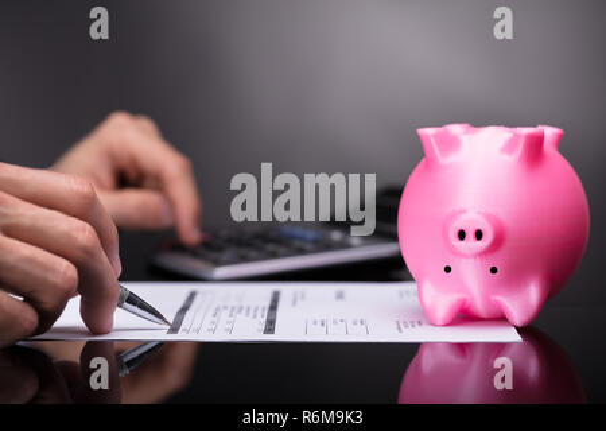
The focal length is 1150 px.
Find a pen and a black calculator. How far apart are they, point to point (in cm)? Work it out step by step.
Pen: pixel (139, 307), depth ≈ 64.4 cm
Black calculator: pixel (283, 245), depth ≈ 87.8 cm
Offset in the image plane ≈ 8.2 cm
Depth offset = 87.8 - 64.4 = 23.4 cm
Straight-line distance = √(offset in the image plane² + depth offset²) = √(8.2² + 23.4²) = 24.8 cm
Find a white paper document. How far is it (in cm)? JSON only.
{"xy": [282, 315], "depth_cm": 67.8}
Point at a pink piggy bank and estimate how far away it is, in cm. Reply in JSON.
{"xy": [492, 221], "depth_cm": 61.4}
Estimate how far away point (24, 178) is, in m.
0.585
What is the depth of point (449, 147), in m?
0.636
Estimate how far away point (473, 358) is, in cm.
59.0
